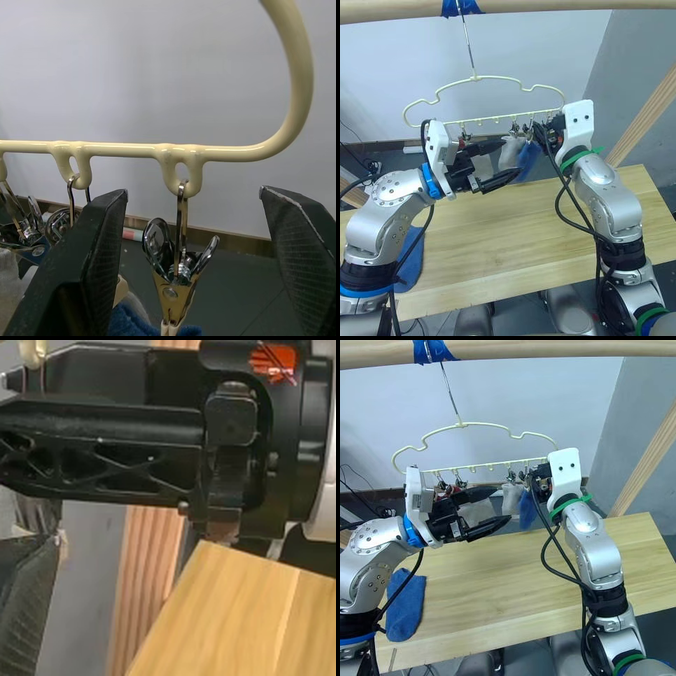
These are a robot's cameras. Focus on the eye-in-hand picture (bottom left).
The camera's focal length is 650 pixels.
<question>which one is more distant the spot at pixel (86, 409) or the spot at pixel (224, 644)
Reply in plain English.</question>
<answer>The spot at pixel (224, 644) is more distant.</answer>
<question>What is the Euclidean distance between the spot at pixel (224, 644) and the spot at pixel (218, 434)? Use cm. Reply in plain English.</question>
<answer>I'd say 37.1 cm.</answer>
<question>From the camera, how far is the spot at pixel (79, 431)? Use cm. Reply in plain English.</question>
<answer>15.2 cm.</answer>
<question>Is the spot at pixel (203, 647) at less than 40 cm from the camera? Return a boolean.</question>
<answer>false</answer>
